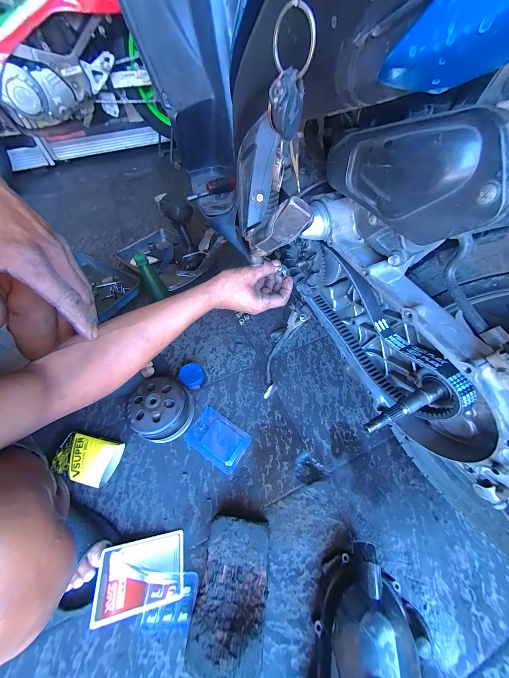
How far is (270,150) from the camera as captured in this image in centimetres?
24.8

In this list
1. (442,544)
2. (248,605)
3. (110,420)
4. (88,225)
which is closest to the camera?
(248,605)

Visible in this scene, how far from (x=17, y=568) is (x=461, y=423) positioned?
420 millimetres

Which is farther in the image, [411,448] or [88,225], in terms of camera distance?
[88,225]

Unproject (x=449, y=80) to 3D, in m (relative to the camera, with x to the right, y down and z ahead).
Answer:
(0.107, -0.142, 0.123)

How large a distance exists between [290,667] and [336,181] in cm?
68.6

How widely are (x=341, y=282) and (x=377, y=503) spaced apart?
43.6 centimetres

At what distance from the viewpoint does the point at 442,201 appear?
0.177 metres

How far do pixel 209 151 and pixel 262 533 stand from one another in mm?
934

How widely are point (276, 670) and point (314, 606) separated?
0.311 ft

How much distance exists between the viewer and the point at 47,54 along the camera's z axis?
2.988ft

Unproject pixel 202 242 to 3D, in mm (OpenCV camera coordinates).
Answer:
(-136, -251, 583)

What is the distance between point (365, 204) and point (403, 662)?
58.4cm

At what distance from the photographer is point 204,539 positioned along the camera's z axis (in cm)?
41.6

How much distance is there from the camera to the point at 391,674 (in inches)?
11.36

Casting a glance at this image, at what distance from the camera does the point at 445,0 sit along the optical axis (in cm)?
9.8

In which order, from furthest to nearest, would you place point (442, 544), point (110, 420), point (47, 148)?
point (47, 148)
point (110, 420)
point (442, 544)

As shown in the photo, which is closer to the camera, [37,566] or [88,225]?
[37,566]

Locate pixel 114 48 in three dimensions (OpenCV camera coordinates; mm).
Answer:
(-615, -1280, 982)

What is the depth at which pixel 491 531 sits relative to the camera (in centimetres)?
34.1

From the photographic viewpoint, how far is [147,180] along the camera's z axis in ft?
4.298

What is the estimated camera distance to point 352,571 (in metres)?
0.363

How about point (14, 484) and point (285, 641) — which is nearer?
point (14, 484)
